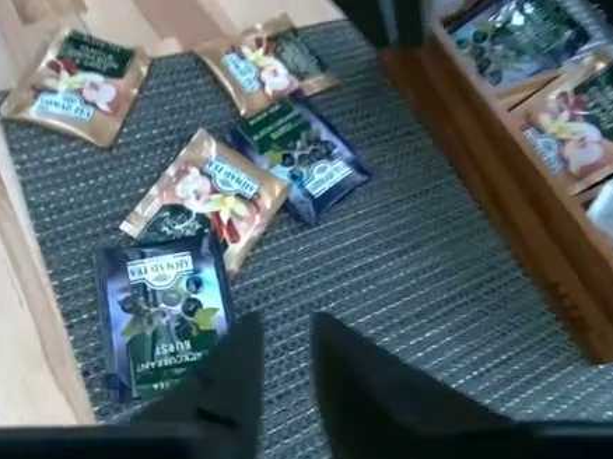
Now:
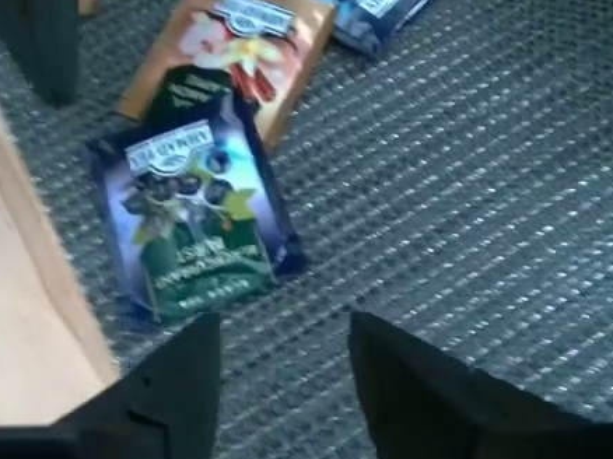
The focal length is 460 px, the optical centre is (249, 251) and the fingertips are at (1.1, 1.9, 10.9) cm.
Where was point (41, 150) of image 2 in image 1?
[57, 248]
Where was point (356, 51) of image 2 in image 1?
[298, 217]
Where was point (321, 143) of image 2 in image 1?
[265, 279]
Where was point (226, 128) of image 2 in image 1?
[202, 260]
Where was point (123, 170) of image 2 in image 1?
[123, 277]
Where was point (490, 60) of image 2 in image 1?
[383, 240]
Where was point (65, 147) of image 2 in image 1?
[76, 249]
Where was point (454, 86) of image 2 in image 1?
[358, 253]
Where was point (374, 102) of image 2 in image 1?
[305, 256]
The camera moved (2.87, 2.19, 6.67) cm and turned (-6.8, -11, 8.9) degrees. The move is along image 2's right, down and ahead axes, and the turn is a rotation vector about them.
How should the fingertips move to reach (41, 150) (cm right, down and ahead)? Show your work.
Same point in image 1: (57, 248)
Lens distortion: small
Without the rotation = (57, 248) rotated by (6.8, 11, -8.9) degrees = (151, 217)
Disparity in x = 151 - 41 = 110 px
Pixels from centre = 151 - 249 = -98 px
Depth = (focal length · move right - pixels from centre · move ahead) / disparity = (460 · 2.87 - (-98) · 6.67) / 110 = (1320.2 - (-653.66)) / 110 = 1973.86 / 110 = 17.9 cm
Right of the camera = (x - centre x) · depth / focal length = (41 - 249) · 17.9 / 460 = -8.1 cm
Down from the camera = (y - centre y) · depth / focal length = (150 - 251) · 17.9 / 460 = -3.9 cm
Offset = (right, down, depth) - fingertips = (-8.1, -3.9, 17.9) - (1.1, 1.9, 10.9) = (-9.2, -5.8, 7.0) cm
Is that point where the fingertips would close? no
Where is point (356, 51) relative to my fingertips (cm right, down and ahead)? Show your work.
Same point in image 1: (298, 217)
Lens distortion: small
Without the rotation = (298, 217) rotated by (6.8, 11, -8.9) degrees = (381, 144)
Disparity in y = 144 - 51 = 93 px
Pixels from centre = 144 - 251 = -107 px
Depth = (focal length · move down - pixels from centre · move ahead) / disparity = (460 · 2.19 - (-107) · 6.67) / 93 = (1007.4 - (-713.69)) / 93 = 1721.09 / 93 = 18.5 cm
Right of the camera = (x - centre x) · depth / focal length = (356 - 249) · 18.5 / 460 = 4.3 cm
Down from the camera = (y - centre y) · depth / focal length = (51 - 251) · 18.5 / 460 = -8.0 cm
Offset = (right, down, depth) - fingertips = (4.3, -8.0, 18.5) - (1.1, 1.9, 10.9) = (3.2, -9.9, 7.6) cm
Is that point where the fingertips would close? no
